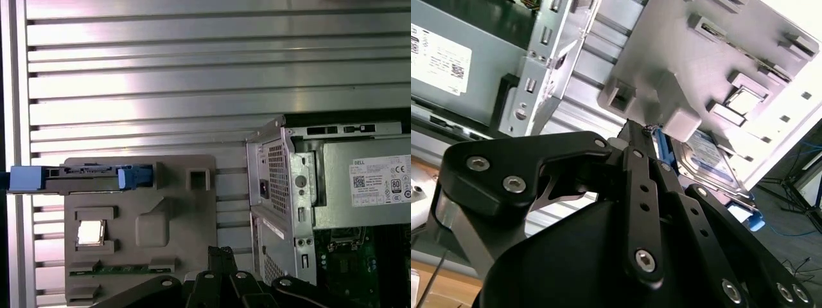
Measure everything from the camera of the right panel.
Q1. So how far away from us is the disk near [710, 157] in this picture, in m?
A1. 0.307 metres

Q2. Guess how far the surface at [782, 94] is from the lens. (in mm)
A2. 354 millimetres

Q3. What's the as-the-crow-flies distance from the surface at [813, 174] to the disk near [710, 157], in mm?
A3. 1299 millimetres

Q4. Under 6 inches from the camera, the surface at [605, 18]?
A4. no

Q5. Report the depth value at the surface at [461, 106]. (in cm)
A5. 21.4 centimetres

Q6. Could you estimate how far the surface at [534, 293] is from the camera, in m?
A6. 0.052 metres

